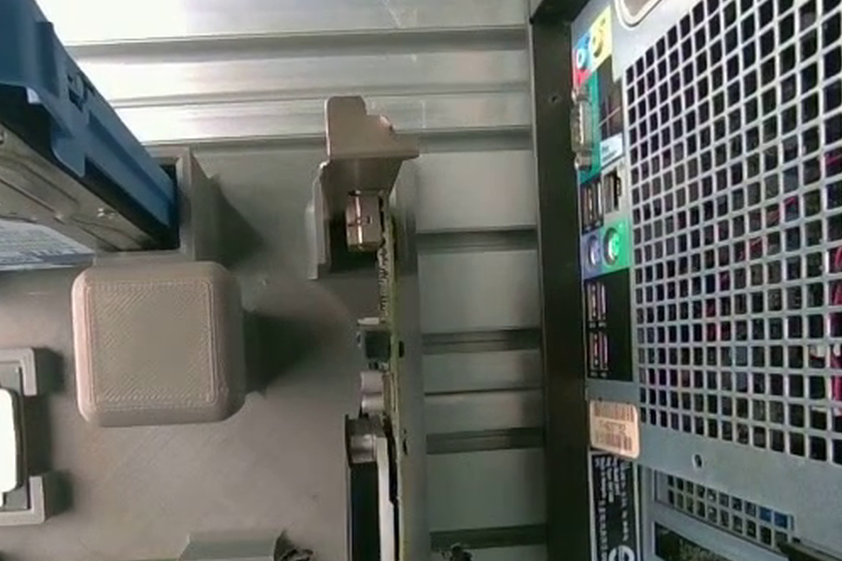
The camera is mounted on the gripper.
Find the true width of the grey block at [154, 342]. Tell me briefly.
Approximately 0.030 metres.
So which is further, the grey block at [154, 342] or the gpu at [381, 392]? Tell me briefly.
That would be the gpu.
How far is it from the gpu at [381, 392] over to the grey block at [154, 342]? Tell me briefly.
About 0.083 metres, straight-line.
